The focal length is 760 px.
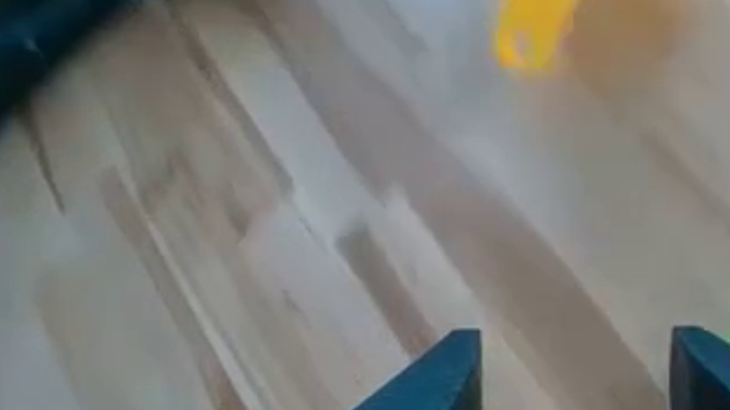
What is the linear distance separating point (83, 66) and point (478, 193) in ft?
0.93

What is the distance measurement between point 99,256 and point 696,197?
338 millimetres

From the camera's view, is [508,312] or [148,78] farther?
[148,78]

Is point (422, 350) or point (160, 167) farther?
point (160, 167)

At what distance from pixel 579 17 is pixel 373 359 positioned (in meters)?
0.20

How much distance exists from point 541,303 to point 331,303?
0.11m

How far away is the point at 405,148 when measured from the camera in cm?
39.5

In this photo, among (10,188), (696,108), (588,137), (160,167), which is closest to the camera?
(696,108)

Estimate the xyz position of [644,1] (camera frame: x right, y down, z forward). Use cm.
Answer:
(13.4, -9.8, 34.9)

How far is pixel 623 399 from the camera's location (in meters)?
0.32

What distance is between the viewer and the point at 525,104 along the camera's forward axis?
1.208 ft

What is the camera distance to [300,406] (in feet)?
1.28

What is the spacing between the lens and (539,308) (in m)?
0.34

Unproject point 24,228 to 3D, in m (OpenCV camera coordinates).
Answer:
(-0.203, 0.015, 0.510)

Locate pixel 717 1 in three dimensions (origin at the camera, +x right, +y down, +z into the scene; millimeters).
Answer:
(163, -96, 332)

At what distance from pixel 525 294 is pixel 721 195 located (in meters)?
0.10

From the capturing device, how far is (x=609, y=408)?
1.039ft

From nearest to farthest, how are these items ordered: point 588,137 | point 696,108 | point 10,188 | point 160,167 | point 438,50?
point 696,108 → point 588,137 → point 438,50 → point 160,167 → point 10,188

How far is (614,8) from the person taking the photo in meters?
0.36

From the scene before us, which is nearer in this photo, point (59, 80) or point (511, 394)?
point (511, 394)

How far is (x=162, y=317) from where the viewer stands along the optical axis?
44.5 centimetres

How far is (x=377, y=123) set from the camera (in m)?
0.41

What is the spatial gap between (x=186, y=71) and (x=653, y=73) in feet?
0.90
